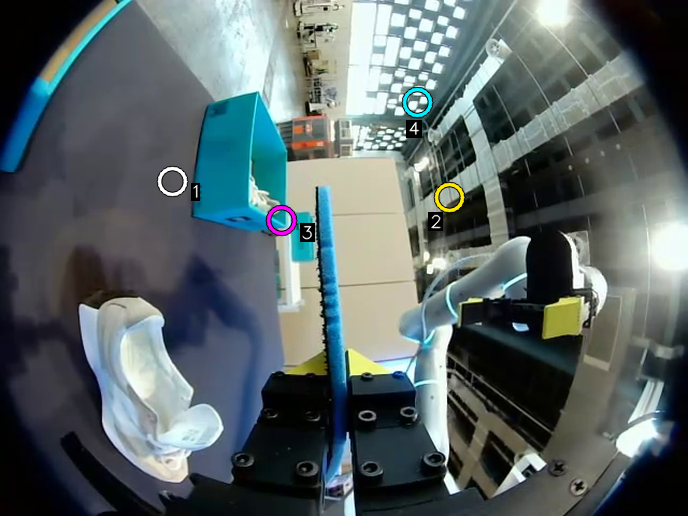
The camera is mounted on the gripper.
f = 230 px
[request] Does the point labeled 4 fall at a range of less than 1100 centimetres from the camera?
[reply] Yes
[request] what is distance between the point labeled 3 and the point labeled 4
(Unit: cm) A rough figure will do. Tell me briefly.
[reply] Close to 818 centimetres.
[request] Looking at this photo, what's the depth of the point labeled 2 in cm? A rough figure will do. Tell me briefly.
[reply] About 598 centimetres from the camera.
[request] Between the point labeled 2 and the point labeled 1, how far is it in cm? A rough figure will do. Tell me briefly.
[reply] Just about 689 centimetres.
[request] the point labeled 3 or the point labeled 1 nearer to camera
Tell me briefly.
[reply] Looks like the point labeled 1.
